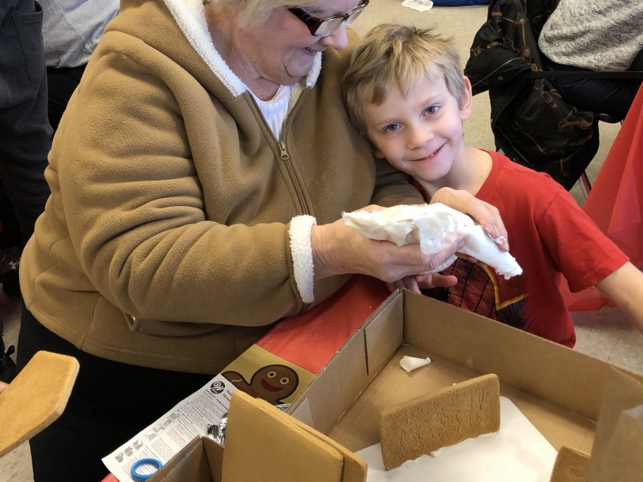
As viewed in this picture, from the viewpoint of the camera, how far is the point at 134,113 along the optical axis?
105cm

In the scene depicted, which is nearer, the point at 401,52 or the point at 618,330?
the point at 401,52

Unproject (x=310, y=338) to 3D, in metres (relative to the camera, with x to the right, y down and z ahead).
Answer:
(-0.02, 0.16, 1.14)

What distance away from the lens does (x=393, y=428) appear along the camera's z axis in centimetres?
89

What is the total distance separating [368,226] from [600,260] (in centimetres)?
46

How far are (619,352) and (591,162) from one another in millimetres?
1201

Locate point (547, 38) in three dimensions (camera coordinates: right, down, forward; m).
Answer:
(0.87, -0.79, 2.61)

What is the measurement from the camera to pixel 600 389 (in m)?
0.94

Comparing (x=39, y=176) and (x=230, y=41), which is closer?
(x=230, y=41)

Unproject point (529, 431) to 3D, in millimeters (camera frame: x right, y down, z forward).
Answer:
(283, 260, 956)

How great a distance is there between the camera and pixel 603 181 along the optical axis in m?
2.25

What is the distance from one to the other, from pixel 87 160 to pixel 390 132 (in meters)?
0.56

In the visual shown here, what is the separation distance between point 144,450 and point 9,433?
24cm

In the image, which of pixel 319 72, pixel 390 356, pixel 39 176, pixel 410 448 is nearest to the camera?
pixel 410 448

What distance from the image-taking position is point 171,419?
39.4 inches

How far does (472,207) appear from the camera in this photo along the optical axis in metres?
1.08

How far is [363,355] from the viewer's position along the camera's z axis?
0.99 m

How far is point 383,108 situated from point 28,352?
0.86m

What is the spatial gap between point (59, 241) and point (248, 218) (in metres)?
0.36

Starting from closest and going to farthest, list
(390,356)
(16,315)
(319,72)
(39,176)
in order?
(390,356)
(319,72)
(39,176)
(16,315)

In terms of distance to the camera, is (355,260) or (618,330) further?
(618,330)

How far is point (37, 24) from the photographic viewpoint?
1.93 meters

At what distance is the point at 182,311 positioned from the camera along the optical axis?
107 centimetres
